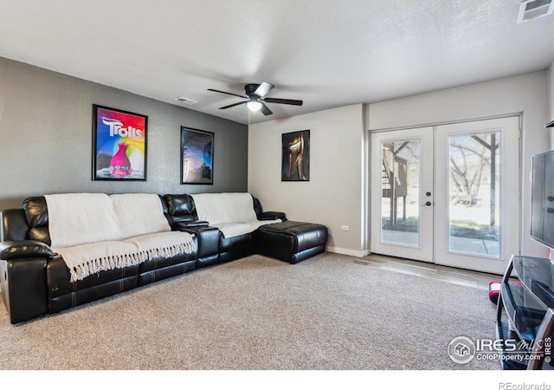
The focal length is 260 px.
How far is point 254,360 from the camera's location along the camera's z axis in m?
1.73

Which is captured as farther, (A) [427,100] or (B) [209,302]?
(A) [427,100]

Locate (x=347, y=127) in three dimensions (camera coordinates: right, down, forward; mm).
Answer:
(1229, -1169, 4590)

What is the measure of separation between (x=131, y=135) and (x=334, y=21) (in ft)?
10.8

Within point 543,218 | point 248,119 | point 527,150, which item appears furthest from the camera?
point 248,119

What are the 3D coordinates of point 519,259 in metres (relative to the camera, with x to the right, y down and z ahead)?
(2.00, 0.53, 2.17)

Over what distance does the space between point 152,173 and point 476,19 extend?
4424 millimetres

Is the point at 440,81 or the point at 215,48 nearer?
the point at 215,48

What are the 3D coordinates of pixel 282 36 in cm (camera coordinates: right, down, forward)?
(5, -148, 247)

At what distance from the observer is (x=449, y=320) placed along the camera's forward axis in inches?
91.0

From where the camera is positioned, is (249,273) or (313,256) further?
(313,256)

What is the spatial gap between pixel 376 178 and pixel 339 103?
143 cm

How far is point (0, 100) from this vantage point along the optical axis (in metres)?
2.91

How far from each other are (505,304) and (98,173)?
4.61 m

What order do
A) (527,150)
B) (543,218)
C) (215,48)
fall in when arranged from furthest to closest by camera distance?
(527,150)
(215,48)
(543,218)

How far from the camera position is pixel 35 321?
7.35ft

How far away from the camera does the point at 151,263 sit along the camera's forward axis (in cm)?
305

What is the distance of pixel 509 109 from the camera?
10.9ft

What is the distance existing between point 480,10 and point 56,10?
3.40m

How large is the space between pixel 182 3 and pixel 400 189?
3.81 m

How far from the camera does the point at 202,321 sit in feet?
7.36

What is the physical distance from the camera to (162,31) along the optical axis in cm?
241

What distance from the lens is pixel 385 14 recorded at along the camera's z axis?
7.04ft
